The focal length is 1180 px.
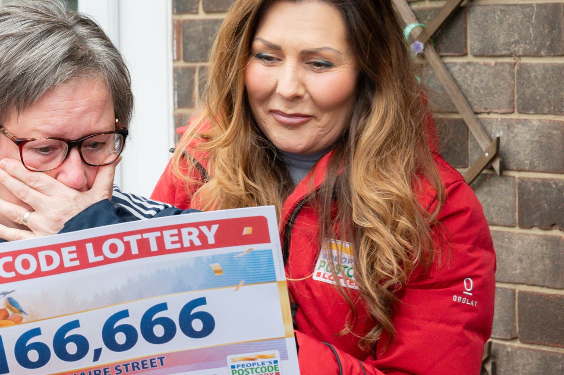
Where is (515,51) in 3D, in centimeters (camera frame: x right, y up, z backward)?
(52, 30, -269)

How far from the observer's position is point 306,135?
1951 millimetres

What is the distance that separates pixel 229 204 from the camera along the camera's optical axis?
1929 millimetres

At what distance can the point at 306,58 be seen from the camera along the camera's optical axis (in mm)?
1934

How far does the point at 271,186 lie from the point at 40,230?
1.84 ft

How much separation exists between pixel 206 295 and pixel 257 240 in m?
0.09

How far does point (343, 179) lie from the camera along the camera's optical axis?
1.89 m

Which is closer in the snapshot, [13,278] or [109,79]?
[13,278]

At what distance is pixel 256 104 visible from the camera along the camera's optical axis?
6.53ft

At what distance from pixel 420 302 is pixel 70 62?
2.16ft

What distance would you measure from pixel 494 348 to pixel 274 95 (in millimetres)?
1108

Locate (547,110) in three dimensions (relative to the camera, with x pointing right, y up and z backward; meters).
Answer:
(0.58, 0.17, -2.65)

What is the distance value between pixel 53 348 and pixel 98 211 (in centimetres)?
21

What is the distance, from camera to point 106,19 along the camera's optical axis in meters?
3.41

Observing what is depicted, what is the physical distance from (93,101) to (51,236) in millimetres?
301

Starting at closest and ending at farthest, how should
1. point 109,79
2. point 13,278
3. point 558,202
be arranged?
point 13,278 → point 109,79 → point 558,202

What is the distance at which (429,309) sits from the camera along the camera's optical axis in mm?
1836

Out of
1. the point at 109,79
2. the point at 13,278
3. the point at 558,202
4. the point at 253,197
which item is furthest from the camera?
the point at 558,202

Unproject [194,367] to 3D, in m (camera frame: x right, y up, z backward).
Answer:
(-0.11, -0.22, -1.45)

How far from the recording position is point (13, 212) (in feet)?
4.96

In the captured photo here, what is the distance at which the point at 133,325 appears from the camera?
1410mm

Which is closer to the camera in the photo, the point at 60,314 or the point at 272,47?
the point at 60,314

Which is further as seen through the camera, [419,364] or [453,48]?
[453,48]
